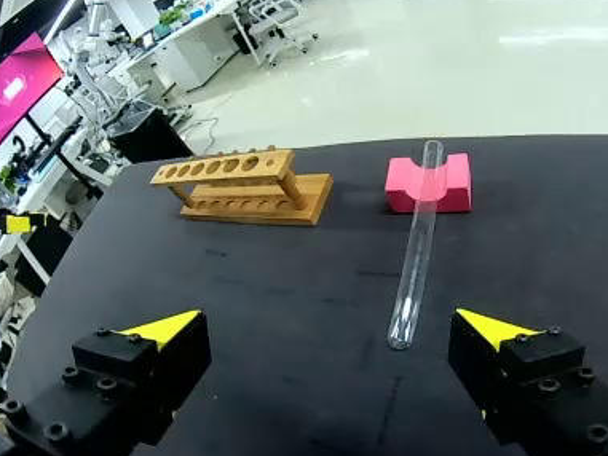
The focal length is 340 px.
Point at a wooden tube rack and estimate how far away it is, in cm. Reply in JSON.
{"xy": [236, 200], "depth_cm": 43.9}
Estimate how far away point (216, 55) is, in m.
3.58
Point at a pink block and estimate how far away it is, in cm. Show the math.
Position in the image: (402, 185)
Edge pixels: (386, 184), (469, 182)
Apparent span = √((469 − 386)² + (184 − 182)²) = 83 px
Real span ≈ 7.8 cm
Distance = focal length × real span ÷ apparent span = 340 × 7.8 ÷ 83 = 32.0 cm
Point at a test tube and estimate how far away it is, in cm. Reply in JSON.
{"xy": [425, 216], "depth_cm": 31.1}
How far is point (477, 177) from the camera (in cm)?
33.0
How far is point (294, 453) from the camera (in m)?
0.21
